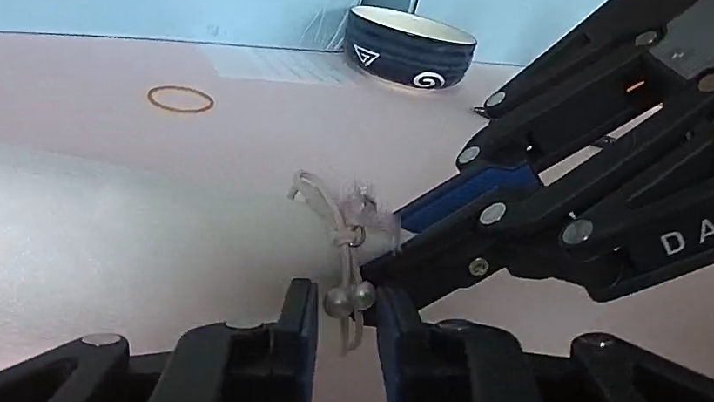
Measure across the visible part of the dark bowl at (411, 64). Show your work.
Actual size ≈ 10.7 cm
Edges: (345, 31), (468, 68)
Apparent size = √((468 − 345)² + (68 − 31)²) = 128 px
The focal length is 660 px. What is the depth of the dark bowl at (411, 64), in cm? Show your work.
Depth = focal length × actual size ÷ apparent size = 660 × 10.7 ÷ 128 = 55.2 cm
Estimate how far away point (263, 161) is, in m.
0.344
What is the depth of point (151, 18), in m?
0.511
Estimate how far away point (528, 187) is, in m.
0.155
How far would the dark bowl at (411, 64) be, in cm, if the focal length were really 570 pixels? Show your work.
Depth = focal length × actual size ÷ apparent size = 570 × 10.7 ÷ 128 = 47.6 cm
